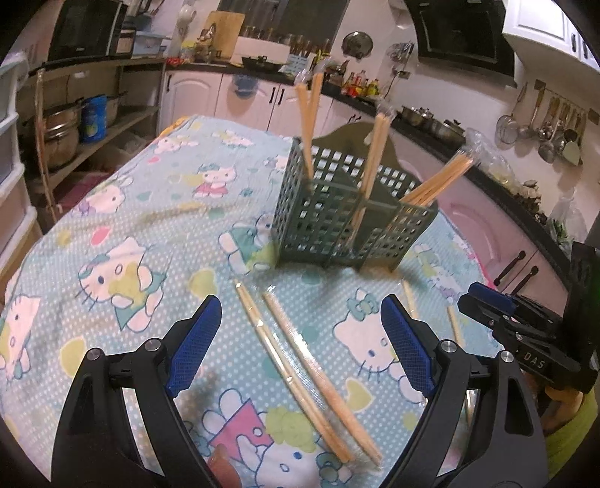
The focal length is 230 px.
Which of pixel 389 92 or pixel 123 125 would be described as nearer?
pixel 123 125

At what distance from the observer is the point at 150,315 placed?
0.507 feet

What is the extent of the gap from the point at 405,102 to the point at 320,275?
6.072 feet

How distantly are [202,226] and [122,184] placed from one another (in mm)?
168

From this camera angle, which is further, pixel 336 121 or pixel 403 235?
pixel 336 121

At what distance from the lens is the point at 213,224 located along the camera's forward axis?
0.26 m

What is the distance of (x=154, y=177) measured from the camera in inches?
11.88

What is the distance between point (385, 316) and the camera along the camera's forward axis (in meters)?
0.11

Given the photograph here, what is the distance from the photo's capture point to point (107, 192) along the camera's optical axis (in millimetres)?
240

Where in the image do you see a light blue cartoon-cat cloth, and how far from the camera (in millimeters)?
(113, 262), 171 millimeters

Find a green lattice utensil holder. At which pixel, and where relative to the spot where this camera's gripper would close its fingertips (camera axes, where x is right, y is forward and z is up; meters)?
[353, 221], offset (0.056, 0.104, 0.053)

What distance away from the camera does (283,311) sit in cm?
20.6

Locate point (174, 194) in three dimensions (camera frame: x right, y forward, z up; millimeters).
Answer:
(-175, 286, 62)

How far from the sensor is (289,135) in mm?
1611

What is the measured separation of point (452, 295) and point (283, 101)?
1.58 metres

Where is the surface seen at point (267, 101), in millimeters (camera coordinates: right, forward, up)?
(-221, 1401, 959)

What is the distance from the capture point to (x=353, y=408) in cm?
14.9

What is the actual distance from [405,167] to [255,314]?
0.86m

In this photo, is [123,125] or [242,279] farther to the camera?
[123,125]
